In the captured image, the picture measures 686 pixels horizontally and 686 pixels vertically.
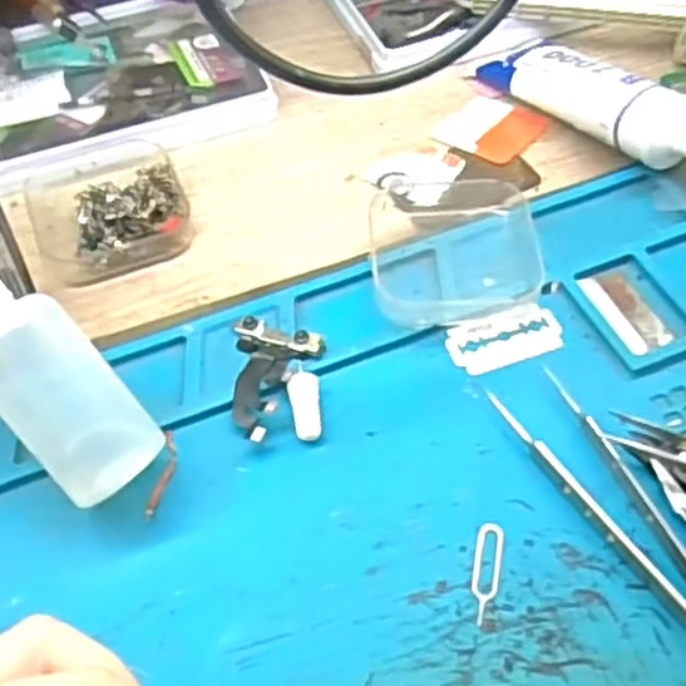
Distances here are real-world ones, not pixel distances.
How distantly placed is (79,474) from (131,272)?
10.8cm

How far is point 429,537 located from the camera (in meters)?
0.279

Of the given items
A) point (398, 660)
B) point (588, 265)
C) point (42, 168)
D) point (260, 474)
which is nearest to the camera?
point (398, 660)

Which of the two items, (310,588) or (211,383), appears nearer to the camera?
(310,588)

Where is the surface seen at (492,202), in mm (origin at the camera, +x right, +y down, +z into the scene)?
(63, -59, 374)

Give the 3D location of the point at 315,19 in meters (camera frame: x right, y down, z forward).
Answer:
(-0.014, -0.166, 0.455)

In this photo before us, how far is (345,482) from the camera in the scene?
29.3 cm

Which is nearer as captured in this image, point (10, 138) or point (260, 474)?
point (260, 474)

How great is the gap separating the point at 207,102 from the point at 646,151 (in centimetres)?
19.7

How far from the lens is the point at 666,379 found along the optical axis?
0.312m

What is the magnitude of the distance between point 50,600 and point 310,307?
13.7cm

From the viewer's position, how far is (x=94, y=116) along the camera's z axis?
0.409m

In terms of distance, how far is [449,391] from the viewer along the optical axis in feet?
1.019

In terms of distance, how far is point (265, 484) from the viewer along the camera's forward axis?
0.962ft

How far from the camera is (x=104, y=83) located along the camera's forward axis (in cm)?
42.0

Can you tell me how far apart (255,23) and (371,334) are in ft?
0.699

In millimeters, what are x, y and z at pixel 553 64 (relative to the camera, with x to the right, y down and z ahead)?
(94, -124, 395)

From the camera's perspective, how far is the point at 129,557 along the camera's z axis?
278 mm

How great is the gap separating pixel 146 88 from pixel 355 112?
0.323 ft

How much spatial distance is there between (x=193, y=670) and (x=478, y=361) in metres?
0.144

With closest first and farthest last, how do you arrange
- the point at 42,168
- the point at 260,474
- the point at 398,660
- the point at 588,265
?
the point at 398,660
the point at 260,474
the point at 588,265
the point at 42,168

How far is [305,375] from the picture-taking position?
1.019 ft
